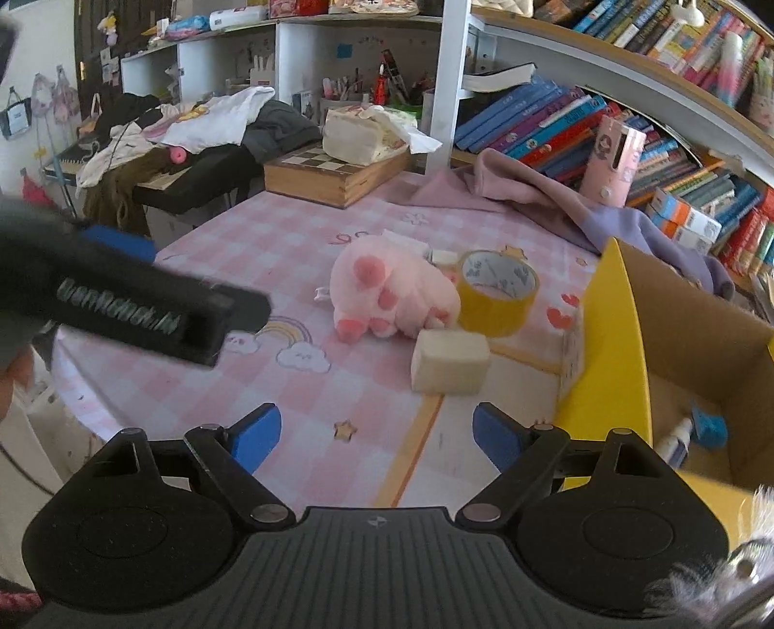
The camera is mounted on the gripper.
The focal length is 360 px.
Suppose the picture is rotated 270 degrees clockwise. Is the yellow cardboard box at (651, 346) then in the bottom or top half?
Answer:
Top
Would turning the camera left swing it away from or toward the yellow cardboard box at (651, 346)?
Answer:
Away from
